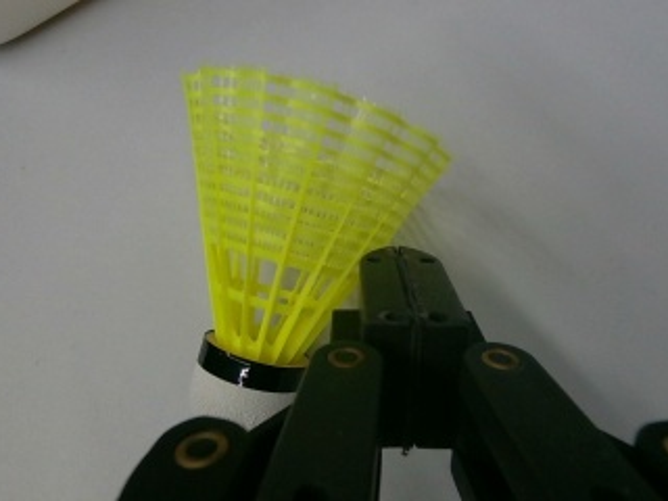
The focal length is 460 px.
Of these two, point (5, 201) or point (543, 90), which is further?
point (5, 201)

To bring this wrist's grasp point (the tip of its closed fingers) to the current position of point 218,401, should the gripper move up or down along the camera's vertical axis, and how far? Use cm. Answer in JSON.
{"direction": "down", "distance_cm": 2.4}

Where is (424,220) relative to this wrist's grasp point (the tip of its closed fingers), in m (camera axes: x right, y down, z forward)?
(0.014, -0.015, 0.019)

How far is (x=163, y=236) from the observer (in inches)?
6.00

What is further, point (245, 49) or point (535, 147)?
point (245, 49)

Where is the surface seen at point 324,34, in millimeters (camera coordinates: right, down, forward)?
(-3, -81, 169)

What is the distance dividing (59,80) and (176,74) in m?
0.058

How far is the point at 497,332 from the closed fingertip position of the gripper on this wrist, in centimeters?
3.3

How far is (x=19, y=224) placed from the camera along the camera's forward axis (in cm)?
17.1

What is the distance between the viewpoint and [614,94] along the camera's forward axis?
13.1cm

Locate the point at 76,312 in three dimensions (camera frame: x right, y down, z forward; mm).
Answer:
(-84, 20, 150)

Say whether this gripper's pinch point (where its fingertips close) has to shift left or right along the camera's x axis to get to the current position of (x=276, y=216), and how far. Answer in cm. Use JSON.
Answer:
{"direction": "left", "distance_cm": 2.4}

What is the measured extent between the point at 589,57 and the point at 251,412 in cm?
14.1

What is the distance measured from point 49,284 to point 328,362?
13.0 cm

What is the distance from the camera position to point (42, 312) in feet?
0.504

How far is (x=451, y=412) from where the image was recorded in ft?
0.246

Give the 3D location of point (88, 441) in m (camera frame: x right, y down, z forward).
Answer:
(-0.070, 0.055, 0.132)

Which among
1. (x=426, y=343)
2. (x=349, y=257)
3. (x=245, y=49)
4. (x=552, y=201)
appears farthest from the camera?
(x=245, y=49)

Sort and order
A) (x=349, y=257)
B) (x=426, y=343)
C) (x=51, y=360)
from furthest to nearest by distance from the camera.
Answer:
1. (x=51, y=360)
2. (x=349, y=257)
3. (x=426, y=343)

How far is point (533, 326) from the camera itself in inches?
4.43

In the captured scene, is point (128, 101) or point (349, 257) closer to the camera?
point (349, 257)

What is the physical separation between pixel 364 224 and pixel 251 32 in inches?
4.86

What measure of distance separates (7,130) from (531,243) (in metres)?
0.209

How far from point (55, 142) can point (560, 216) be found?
18.6 centimetres

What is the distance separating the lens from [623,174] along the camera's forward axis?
0.400 ft

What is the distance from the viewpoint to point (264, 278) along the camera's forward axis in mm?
93

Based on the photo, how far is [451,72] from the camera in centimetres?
14.9
